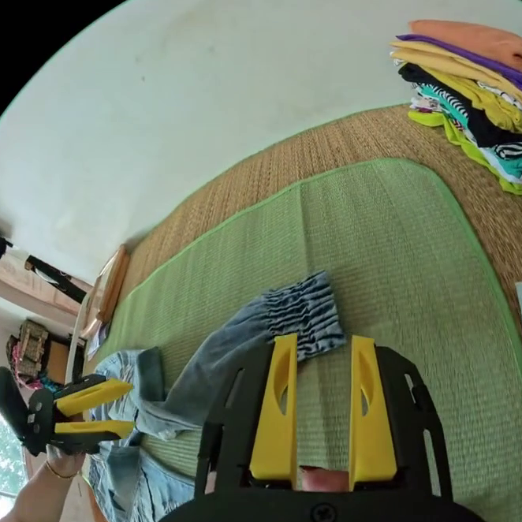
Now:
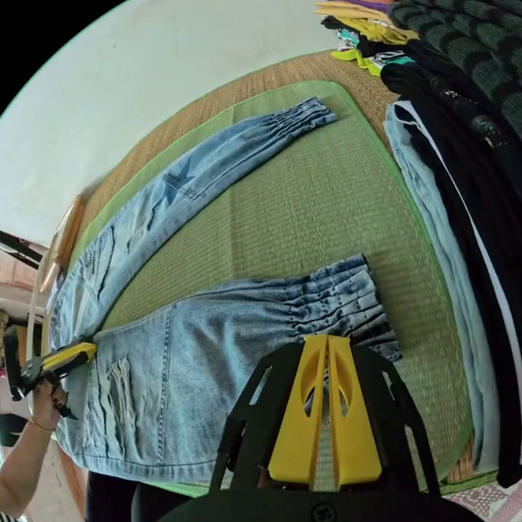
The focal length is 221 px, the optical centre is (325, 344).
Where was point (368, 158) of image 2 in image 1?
[510, 357]
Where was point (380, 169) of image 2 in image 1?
[520, 378]
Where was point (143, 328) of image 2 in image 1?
hidden
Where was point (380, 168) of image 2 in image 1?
[520, 375]
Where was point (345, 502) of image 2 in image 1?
on the gripper
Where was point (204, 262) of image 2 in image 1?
[320, 448]
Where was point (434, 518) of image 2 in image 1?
on the gripper
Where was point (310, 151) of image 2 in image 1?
[447, 328]
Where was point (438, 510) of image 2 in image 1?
on the gripper
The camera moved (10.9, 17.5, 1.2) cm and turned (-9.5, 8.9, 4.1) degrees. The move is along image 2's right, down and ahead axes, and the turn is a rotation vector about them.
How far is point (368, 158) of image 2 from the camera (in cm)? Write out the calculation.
In image 1: (510, 357)
Lens distortion: too large to triangulate
Depth ≈ 19.3 cm
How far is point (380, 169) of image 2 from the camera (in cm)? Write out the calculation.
In image 1: (520, 378)
Lens distortion: too large to triangulate
Depth ≈ 18.9 cm
